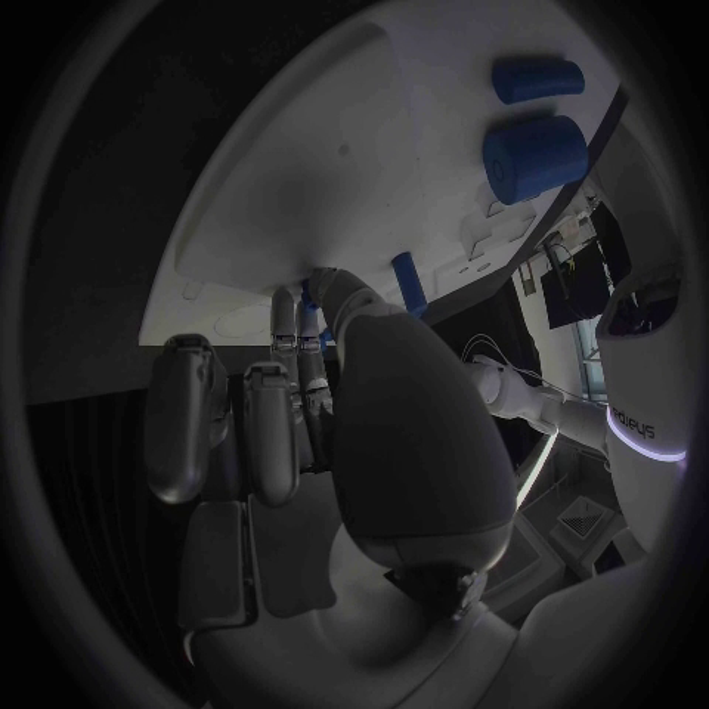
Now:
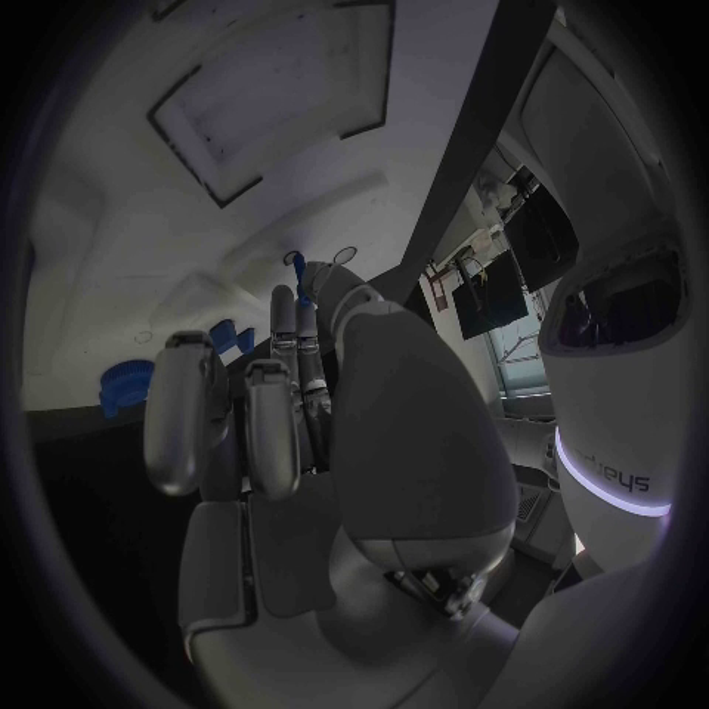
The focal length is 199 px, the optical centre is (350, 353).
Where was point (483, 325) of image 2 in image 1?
[570, 316]
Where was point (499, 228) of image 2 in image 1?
[586, 214]
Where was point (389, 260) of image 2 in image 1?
[500, 264]
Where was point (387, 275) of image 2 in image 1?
[496, 271]
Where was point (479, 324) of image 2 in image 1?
[566, 313]
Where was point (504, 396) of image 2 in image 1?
[586, 398]
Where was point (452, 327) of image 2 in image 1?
[539, 314]
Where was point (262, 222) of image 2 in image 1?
[461, 254]
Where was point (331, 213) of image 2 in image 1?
[487, 251]
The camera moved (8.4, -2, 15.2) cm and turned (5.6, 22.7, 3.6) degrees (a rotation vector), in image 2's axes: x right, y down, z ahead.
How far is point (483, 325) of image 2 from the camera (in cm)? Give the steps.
In image 1: (570, 316)
Lens distortion: too large to triangulate
Depth by eye ~ 120.9 cm
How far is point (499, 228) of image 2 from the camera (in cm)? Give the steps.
In image 1: (586, 214)
Lens distortion: too large to triangulate
Depth by eye ~ 98.7 cm
